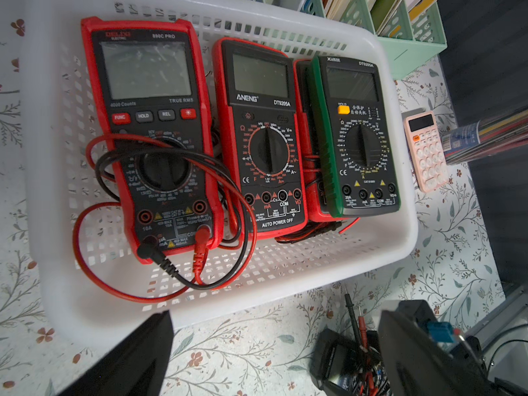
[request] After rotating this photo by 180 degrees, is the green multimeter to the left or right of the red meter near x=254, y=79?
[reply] left
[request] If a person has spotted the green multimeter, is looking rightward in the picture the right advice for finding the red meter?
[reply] no
